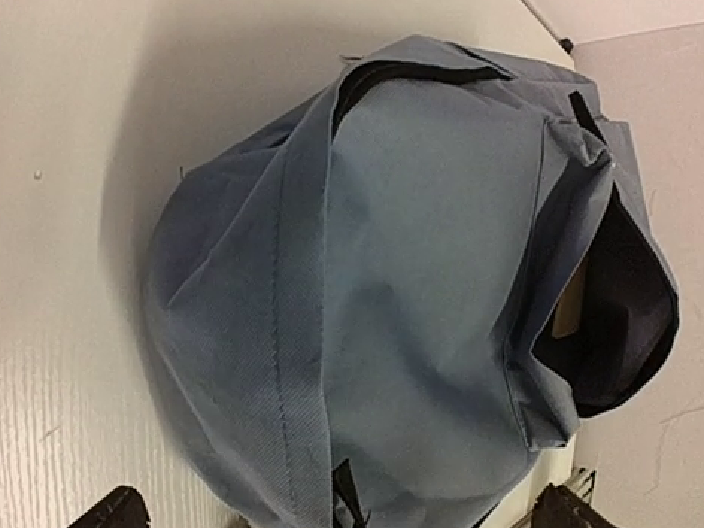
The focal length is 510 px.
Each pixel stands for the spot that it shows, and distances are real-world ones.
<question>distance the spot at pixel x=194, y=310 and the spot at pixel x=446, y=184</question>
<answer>4.8 in</answer>
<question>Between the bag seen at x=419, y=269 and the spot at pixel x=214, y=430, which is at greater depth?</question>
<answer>The bag seen at x=419, y=269</answer>
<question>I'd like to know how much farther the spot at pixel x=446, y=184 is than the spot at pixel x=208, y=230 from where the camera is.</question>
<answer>1.2 in</answer>
